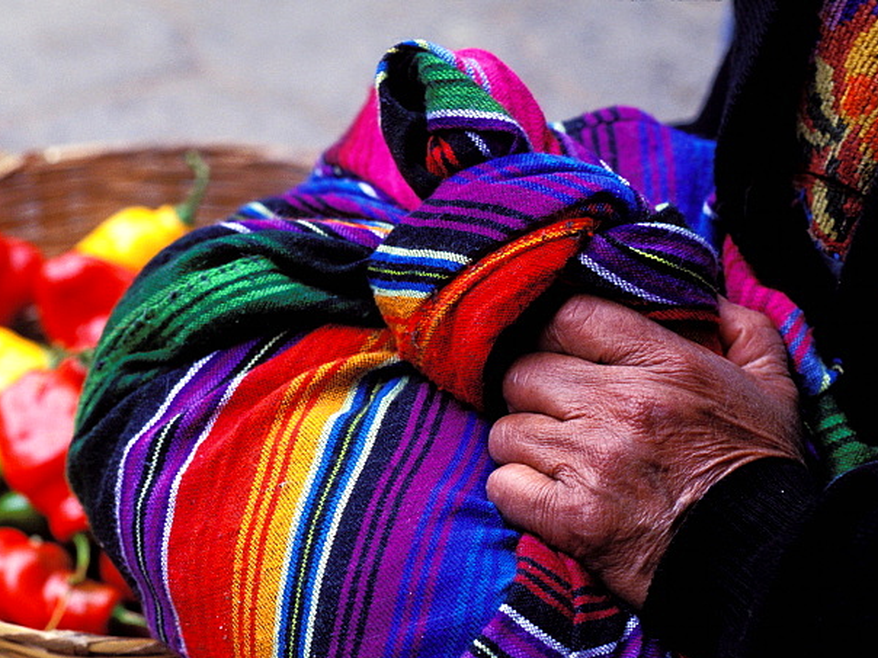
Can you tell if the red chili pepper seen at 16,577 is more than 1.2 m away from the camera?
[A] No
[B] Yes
A
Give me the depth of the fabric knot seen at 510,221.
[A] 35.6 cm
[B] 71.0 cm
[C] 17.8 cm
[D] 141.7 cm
B
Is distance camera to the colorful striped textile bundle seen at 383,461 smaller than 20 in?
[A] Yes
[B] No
B
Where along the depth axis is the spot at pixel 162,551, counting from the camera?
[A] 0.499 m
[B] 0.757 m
B
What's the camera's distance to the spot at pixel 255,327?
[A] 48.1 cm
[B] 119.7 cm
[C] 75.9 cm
C
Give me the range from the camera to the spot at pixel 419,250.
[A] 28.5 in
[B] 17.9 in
A
